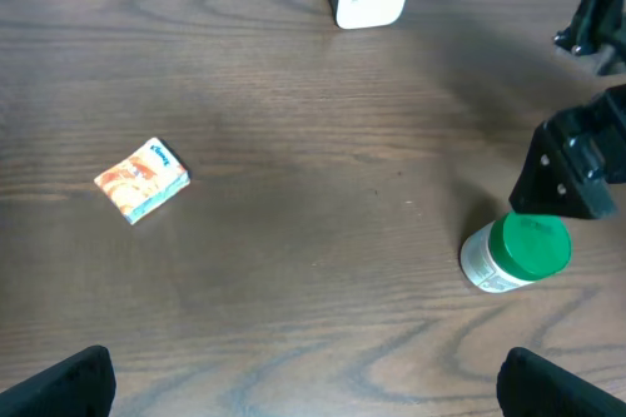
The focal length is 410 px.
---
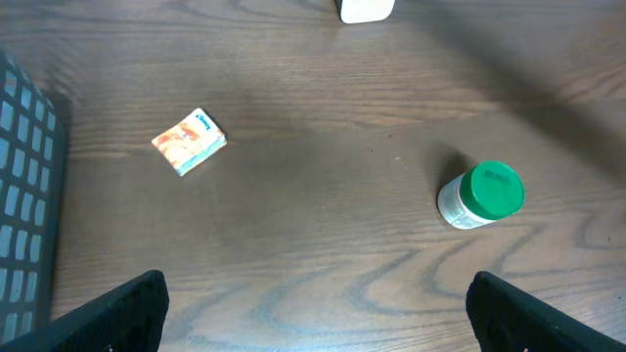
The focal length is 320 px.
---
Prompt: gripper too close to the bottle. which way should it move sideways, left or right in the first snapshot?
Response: Left.

